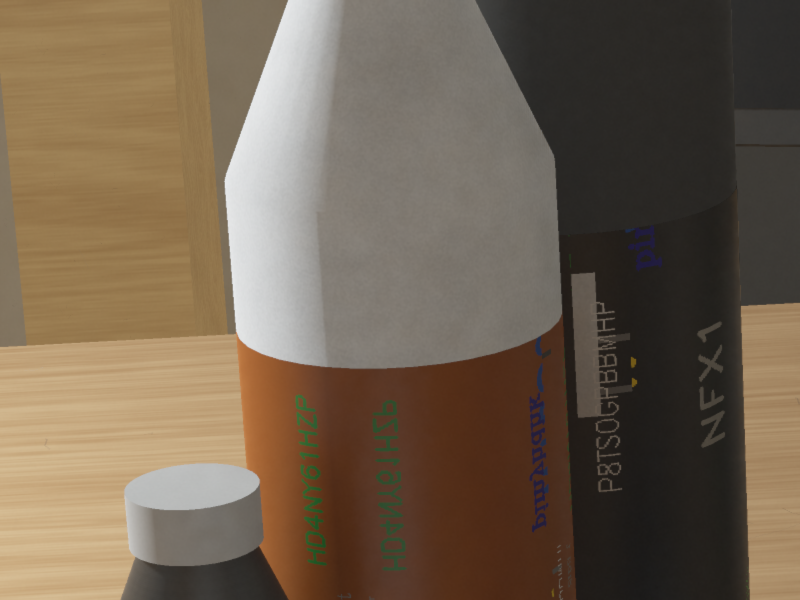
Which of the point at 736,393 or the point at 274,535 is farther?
the point at 736,393

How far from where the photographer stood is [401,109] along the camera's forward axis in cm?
70.6

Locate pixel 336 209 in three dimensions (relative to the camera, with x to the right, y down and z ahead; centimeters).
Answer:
(-1.4, -2.0, 70.5)

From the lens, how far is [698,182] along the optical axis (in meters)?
0.80

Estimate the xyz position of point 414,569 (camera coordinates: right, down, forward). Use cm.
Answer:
(0.3, 6.1, 72.7)

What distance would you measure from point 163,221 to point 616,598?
200.1cm

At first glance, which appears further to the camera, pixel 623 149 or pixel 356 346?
pixel 623 149

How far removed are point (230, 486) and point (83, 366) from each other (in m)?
0.53

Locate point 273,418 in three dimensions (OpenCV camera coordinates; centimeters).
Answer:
(-2.9, 2.7, 73.2)

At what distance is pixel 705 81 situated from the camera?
79.8cm

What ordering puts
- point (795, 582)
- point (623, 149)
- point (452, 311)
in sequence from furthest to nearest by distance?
1. point (795, 582)
2. point (623, 149)
3. point (452, 311)

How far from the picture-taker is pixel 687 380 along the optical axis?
0.81 metres

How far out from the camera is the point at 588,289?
796mm

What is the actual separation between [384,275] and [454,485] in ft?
0.17

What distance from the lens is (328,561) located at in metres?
0.73

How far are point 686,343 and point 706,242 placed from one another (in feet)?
0.09

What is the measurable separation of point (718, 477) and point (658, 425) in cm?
2.8

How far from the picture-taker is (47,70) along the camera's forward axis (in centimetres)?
276.1

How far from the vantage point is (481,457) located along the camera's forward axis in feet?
2.37

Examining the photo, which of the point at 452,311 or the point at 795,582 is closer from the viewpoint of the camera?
the point at 452,311

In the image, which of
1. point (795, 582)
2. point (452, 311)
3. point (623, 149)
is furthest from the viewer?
point (795, 582)

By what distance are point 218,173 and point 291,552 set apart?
3.03 meters

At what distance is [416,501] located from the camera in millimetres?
722
